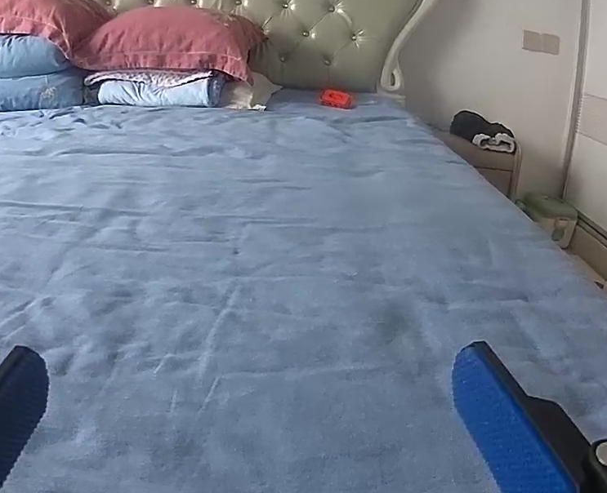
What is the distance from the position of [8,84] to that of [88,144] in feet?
2.716

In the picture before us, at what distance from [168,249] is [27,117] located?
1.096 meters

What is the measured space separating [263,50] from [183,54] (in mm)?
486

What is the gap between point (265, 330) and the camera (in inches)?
15.63

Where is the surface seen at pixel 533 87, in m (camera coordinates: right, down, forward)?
(1.070, -0.702, 2.057)

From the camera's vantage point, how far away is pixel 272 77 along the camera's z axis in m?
1.922

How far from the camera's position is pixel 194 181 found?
76.3 centimetres

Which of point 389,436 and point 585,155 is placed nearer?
point 389,436

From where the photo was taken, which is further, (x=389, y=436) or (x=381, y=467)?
(x=389, y=436)

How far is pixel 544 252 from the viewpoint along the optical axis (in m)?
0.617

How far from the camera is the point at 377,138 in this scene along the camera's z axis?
1.209m

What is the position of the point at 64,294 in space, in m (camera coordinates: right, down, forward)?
(-0.215, 0.046, 0.420)

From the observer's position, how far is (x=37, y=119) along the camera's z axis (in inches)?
50.36

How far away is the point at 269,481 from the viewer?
25.2 cm

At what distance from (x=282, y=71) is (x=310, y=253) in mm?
1538

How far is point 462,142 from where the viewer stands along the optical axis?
1.842 meters

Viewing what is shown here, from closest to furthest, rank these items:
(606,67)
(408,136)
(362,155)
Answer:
(362,155) → (408,136) → (606,67)
